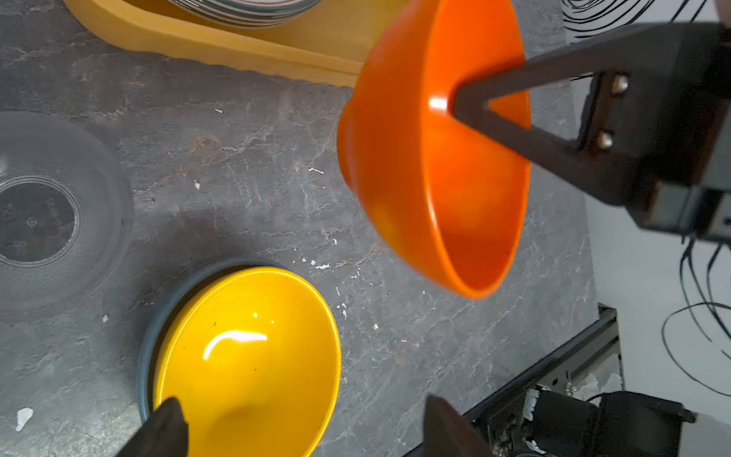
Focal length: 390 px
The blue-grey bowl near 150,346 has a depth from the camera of 194 mm.
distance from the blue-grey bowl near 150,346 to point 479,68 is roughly 212 mm
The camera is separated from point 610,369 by 700 mm.
